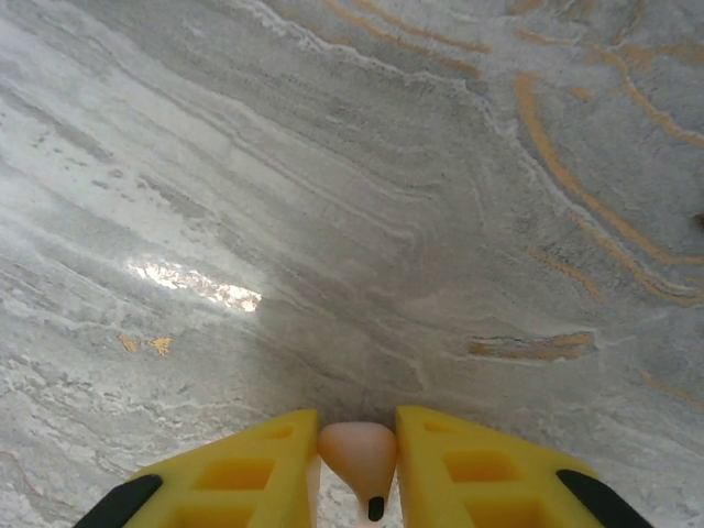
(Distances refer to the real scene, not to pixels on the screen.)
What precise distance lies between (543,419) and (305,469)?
0.052m

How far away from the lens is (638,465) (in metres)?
0.091

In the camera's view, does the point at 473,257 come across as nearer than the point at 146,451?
Yes

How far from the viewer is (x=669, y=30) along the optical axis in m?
0.066

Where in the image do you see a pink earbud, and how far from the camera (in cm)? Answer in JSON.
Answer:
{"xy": [359, 457], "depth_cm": 8.6}

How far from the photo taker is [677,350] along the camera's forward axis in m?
0.082

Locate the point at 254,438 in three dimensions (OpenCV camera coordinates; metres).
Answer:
(-0.018, 0.031, 0.076)

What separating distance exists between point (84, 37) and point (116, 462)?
0.309 ft

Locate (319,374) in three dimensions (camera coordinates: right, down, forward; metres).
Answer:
(-0.007, 0.024, 0.091)

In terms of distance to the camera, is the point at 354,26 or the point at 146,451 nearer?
the point at 354,26

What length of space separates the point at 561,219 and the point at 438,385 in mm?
41

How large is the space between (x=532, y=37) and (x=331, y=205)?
0.140ft

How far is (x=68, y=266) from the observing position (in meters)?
0.089

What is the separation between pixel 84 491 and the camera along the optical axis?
109 millimetres

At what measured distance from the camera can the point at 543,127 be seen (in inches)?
2.83

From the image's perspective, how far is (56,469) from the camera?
0.352 feet

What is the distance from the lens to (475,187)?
0.076 metres
